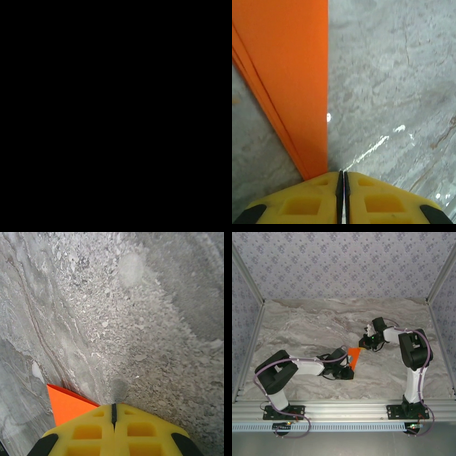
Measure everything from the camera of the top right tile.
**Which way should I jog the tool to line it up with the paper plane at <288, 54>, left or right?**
Should be left.

